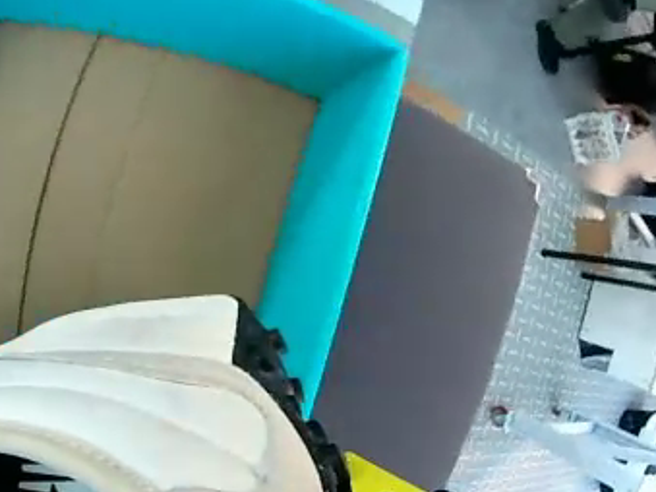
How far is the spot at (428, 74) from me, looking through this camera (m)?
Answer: 1.339 m
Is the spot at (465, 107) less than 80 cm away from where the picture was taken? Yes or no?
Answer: no
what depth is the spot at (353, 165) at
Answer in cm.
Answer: 25.7 cm
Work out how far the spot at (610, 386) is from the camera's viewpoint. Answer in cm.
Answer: 200.5 cm
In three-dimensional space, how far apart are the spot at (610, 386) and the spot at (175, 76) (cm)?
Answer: 273.6 cm
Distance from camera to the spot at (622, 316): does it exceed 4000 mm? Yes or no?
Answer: no
